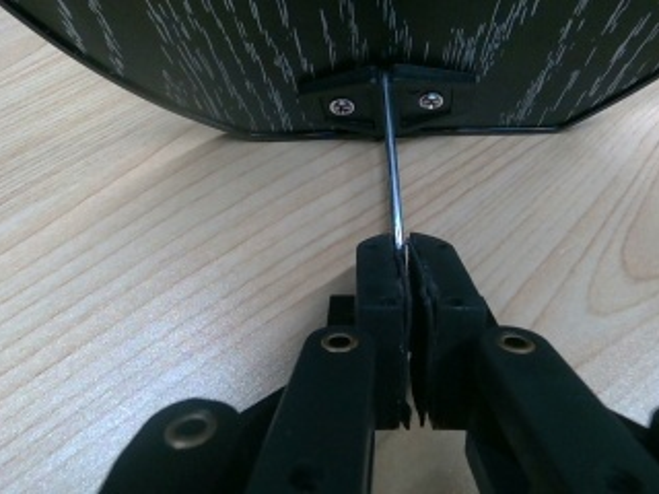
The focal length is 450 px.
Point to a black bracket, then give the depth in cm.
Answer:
[382,97], 9.5 cm

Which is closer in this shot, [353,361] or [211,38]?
[353,361]

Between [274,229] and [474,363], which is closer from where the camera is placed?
[474,363]

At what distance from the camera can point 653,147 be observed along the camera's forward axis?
0.12m

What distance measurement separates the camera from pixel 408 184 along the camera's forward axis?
13.0 cm

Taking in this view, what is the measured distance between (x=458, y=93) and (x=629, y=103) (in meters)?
0.08

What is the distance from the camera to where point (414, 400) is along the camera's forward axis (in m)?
0.08

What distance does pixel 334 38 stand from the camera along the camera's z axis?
0.321ft

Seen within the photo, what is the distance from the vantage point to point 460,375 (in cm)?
7.5

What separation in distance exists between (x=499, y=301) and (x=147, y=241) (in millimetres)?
97

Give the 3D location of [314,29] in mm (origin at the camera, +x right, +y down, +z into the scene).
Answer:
(-3, -47, 96)

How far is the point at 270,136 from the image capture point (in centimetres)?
14.1

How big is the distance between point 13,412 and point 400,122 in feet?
0.38

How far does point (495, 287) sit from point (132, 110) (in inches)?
5.30

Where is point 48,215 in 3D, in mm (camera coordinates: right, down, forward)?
(-84, -10, 139)

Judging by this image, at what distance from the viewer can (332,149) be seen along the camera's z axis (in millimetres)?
141

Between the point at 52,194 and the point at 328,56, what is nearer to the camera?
the point at 328,56

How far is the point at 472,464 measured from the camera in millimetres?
72
